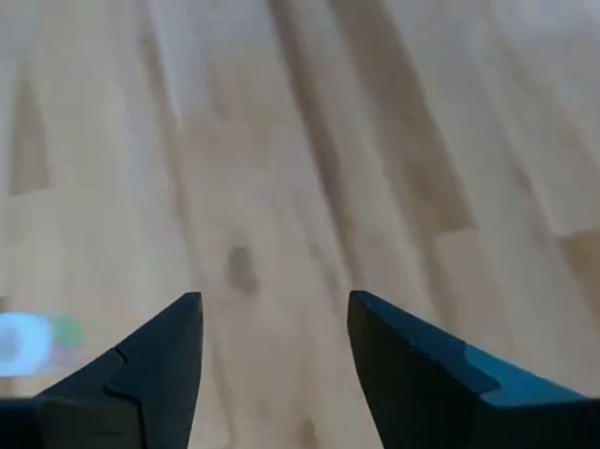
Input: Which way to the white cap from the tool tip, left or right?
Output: left
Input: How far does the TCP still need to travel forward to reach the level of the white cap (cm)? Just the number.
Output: 8.9
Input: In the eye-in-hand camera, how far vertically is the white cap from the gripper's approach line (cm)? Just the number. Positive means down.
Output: 7.2
